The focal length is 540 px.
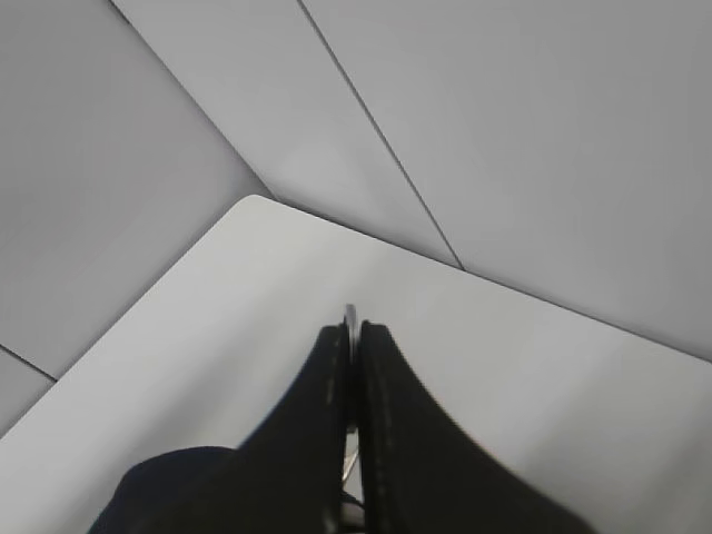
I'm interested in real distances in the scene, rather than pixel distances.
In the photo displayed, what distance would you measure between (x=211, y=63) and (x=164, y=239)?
302mm

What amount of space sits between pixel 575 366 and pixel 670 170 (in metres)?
0.151

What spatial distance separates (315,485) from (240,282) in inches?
22.51

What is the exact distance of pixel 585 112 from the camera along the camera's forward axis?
0.223m

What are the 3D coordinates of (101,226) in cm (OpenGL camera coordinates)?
(-32.6, 2.6, -69.9)

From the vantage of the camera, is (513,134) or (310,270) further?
(310,270)

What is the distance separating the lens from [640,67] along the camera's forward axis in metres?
0.189

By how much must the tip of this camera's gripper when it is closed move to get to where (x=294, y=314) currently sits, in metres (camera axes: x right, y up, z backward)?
(-0.060, -0.039, -0.398)

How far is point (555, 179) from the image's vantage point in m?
0.272

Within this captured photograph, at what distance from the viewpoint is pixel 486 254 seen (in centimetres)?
39.8

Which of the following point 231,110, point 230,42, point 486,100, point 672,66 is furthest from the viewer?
point 231,110

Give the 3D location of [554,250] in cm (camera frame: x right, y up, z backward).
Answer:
(11.7, -0.2, -32.7)

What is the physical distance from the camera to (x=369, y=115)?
1.196 ft

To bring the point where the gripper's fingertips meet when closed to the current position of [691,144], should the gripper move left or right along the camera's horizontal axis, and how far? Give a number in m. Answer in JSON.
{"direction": "right", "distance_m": 0.121}

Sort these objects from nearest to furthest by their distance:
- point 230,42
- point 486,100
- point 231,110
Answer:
point 486,100 < point 230,42 < point 231,110

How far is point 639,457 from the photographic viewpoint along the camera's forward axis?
0.272 m

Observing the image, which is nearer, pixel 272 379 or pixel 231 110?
pixel 272 379

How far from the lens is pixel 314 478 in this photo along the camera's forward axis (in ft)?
0.215

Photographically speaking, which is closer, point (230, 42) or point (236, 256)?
point (230, 42)

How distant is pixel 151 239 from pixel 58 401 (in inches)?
8.97

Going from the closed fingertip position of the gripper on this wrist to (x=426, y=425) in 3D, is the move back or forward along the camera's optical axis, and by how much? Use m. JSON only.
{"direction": "back", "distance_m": 0.042}

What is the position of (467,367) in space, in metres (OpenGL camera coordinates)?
(0.074, -0.082, -0.369)

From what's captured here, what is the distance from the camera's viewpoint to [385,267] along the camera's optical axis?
49.0cm

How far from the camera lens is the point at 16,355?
69.0 cm

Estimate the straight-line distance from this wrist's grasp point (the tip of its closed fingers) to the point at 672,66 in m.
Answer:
0.147

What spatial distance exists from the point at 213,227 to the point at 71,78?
24.9 centimetres

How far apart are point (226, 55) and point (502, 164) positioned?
0.294 metres
